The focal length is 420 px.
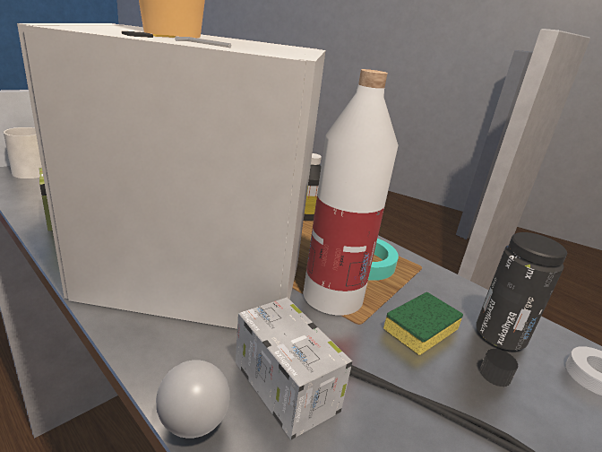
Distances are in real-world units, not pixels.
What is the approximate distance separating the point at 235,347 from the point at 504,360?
31.9 cm

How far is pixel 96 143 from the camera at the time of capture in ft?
1.419

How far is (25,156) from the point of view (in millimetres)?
835

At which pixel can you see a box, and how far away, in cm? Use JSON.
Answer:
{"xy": [291, 365], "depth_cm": 38.4}

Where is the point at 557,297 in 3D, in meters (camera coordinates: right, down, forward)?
(1.389, 0.386, 2.276)

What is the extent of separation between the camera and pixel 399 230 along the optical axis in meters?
2.807

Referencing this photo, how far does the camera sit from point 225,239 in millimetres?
466

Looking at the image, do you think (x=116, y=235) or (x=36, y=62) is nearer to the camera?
(x=36, y=62)

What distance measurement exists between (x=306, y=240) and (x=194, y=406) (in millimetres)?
429

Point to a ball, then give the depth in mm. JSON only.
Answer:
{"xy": [193, 398], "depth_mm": 354}

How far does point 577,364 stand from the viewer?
512mm

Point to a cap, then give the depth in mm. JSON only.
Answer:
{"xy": [498, 367], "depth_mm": 482}

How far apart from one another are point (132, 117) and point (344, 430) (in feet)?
1.237

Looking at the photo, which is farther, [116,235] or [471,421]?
[116,235]

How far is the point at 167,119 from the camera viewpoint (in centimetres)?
41.3

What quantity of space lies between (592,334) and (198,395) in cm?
224.9

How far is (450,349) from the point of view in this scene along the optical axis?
538 mm

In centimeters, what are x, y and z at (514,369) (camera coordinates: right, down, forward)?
(24.5, 16.5, 48.3)

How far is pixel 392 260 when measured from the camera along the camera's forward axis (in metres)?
0.673

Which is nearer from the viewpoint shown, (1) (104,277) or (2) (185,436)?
(2) (185,436)
